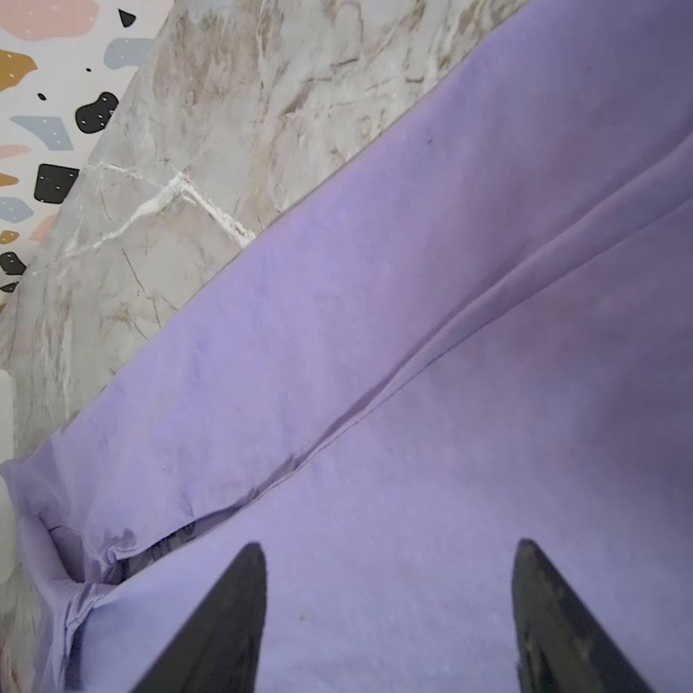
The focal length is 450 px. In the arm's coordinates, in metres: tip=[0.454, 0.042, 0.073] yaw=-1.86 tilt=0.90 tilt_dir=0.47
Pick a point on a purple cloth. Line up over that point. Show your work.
Purple cloth: pixel (647, 318)
Spot straight below the gripper: (499, 508)
Error right in the image ≈ 0.043 m
Error up in the image ≈ 0.049 m
Image right, in the arm's axes = (cos(yaw), sin(yaw)) = (cos(-1.86), sin(-1.86)) = (-0.285, -0.958)
Image up, in the arm's axes = (-sin(yaw), cos(yaw)) = (0.958, -0.285)
Move = error right × image right + error up × image up = 0.043 × (-0.285, -0.958) + 0.049 × (0.958, -0.285) = (0.035, -0.055) m
New position = tip + move = (0.454, 0.042) + (0.035, -0.055) = (0.489, -0.013) m
Length of the move = √(0.035² + (-0.055)²) = 0.065 m
Lined up already (within 0.02 m)? 0.065 ≥ 0.02, so no
